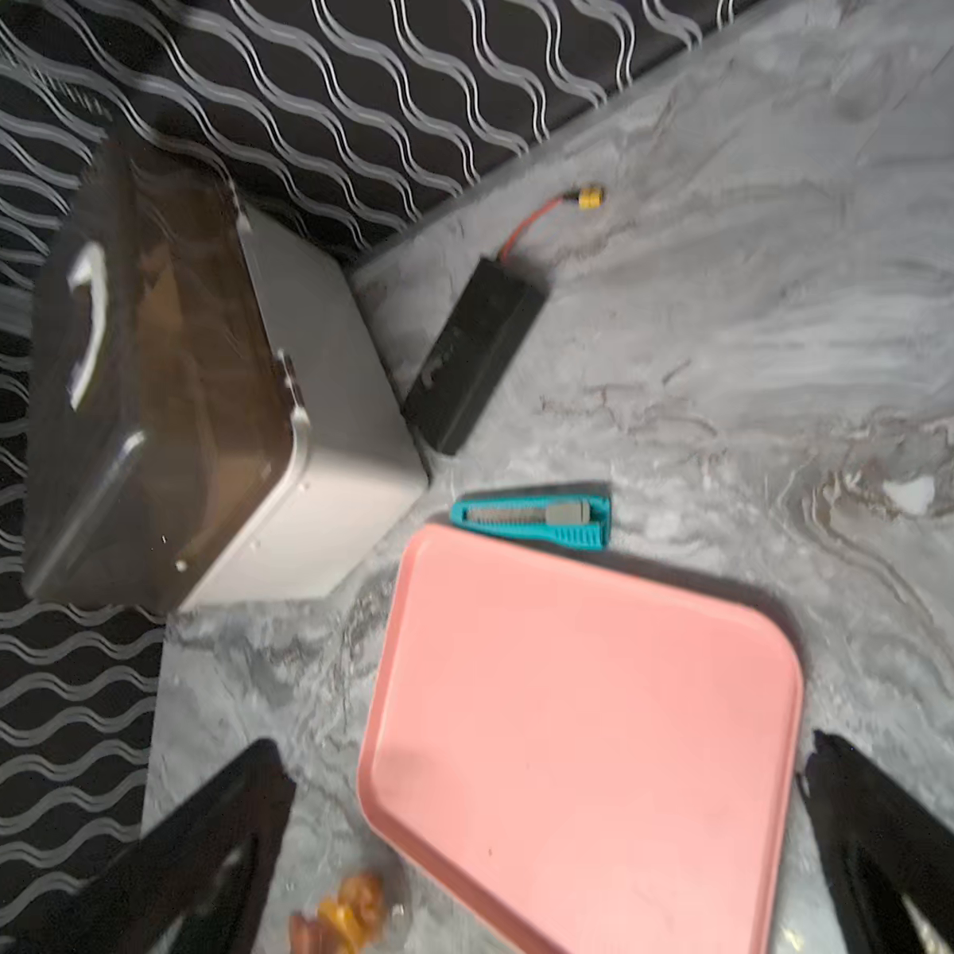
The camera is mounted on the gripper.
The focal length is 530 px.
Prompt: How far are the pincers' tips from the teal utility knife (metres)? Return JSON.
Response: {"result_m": 0.261}

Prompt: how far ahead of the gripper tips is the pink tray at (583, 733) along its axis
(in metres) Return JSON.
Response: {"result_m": 0.167}

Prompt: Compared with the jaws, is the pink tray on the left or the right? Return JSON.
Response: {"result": "right"}

